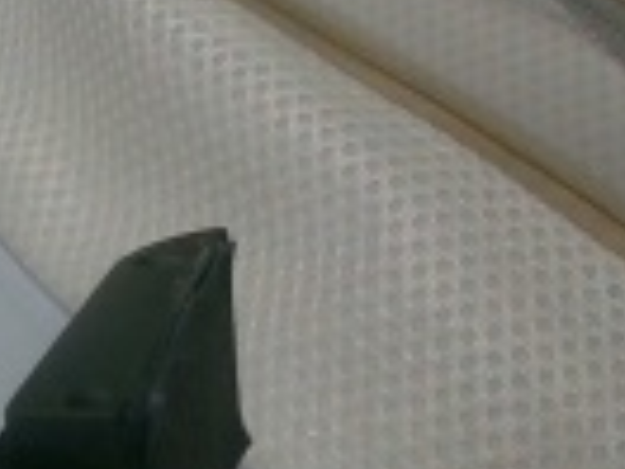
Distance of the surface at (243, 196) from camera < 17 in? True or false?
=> True
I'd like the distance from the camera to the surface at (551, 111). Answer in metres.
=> Around 0.169 m
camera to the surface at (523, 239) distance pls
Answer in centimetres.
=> Around 16.1 cm
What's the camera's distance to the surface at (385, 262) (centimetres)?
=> Around 16.4 cm
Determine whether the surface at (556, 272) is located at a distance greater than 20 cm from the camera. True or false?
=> False
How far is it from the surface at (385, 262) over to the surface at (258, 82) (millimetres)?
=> Around 40 mm
